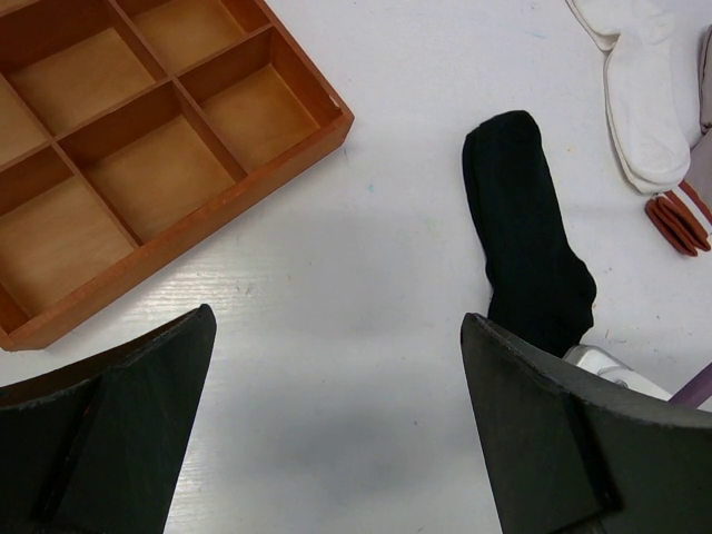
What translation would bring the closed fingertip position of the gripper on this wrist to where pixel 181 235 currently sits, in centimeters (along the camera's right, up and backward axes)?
(-10.4, 4.0, -12.9)

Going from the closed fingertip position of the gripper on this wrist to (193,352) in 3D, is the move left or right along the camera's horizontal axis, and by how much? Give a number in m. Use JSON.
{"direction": "left", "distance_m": 0.042}

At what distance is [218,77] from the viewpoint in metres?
0.316

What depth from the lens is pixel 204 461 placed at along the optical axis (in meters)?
0.297

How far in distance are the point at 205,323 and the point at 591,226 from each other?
38.5 cm

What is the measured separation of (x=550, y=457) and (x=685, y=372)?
1.418 feet

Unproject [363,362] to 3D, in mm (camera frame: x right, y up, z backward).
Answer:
(7, -71, -334)

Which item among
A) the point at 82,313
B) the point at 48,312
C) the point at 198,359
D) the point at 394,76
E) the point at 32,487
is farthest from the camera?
the point at 394,76

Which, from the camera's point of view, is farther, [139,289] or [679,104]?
[679,104]

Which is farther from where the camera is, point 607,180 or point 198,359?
point 607,180

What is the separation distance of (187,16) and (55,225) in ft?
0.624

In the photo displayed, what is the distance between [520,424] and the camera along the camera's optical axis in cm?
9.7

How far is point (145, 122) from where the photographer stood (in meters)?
0.304

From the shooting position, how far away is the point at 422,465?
1.092 ft

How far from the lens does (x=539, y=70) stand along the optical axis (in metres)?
0.421

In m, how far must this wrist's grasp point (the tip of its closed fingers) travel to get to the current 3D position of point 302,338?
0.183

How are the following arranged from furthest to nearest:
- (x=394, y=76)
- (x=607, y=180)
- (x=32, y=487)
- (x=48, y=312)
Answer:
1. (x=607, y=180)
2. (x=394, y=76)
3. (x=48, y=312)
4. (x=32, y=487)

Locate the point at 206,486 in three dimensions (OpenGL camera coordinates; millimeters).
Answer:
(-101, -148, -295)

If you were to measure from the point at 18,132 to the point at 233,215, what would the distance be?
0.153 m

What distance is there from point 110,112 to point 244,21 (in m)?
0.135

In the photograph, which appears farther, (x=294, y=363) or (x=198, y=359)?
(x=294, y=363)

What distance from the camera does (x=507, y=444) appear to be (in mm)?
105

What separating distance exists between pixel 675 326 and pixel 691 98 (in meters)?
0.253

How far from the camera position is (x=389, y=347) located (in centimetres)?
34.1

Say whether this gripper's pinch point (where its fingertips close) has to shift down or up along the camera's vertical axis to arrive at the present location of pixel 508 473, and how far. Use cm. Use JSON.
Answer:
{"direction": "down", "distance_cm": 3.2}

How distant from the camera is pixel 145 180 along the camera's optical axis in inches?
12.25

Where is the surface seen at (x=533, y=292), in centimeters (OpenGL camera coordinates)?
(15.5, -1.9, -37.6)
